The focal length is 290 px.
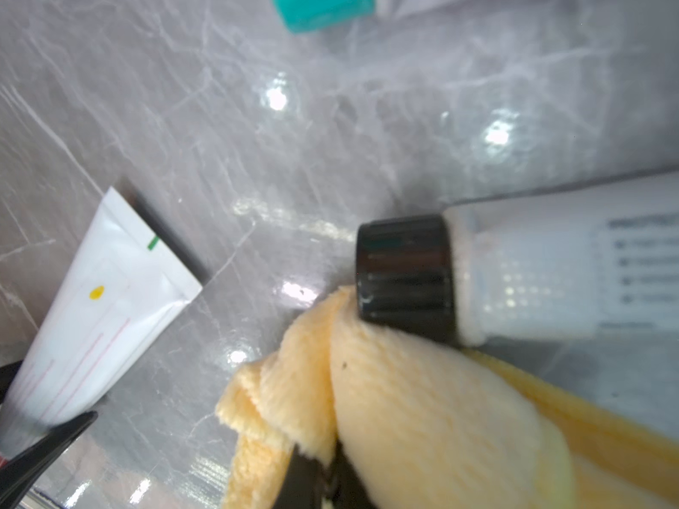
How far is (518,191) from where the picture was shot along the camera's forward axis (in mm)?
74

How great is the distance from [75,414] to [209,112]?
0.472ft

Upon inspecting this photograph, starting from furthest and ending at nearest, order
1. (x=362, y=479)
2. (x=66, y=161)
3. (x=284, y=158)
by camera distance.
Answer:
(x=66, y=161) → (x=284, y=158) → (x=362, y=479)

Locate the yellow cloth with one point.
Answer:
(414, 398)

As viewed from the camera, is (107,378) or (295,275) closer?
(295,275)

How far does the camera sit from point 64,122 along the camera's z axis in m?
0.11

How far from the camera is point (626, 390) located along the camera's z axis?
0.08 m

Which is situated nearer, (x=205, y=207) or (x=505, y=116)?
(x=505, y=116)

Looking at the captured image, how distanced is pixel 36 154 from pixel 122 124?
0.177ft

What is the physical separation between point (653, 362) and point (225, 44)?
0.14 metres

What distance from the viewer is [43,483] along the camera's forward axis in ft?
0.67

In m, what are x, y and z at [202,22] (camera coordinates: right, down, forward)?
(-0.041, -0.065, 0.083)

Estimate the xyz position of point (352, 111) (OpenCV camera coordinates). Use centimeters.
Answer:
(0.4, -3.7, 7.9)

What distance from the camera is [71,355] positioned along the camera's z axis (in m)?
0.12

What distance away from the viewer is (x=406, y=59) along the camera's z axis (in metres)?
0.07

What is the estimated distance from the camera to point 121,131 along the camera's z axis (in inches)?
4.01

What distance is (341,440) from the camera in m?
0.07

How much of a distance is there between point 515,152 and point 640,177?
2.5 cm
